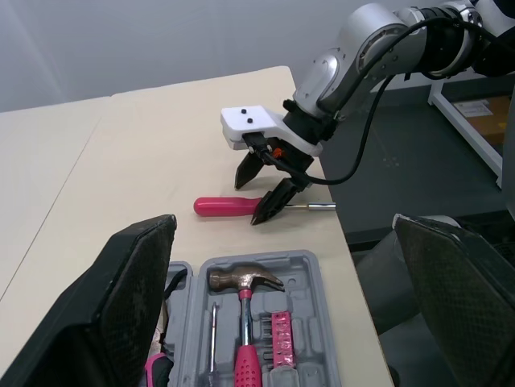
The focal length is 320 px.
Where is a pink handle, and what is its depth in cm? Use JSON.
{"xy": [206, 205], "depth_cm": 38.3}
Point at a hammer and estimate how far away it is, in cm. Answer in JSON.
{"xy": [244, 278], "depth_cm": 30.7}
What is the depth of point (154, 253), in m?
0.081
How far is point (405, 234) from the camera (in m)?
0.096
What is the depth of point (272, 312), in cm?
27.8
